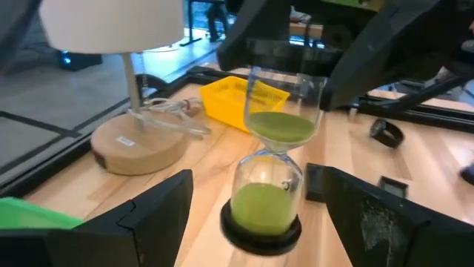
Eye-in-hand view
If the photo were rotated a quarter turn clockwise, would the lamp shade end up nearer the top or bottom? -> top
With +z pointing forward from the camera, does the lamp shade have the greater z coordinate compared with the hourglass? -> yes
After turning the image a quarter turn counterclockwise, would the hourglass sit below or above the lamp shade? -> above
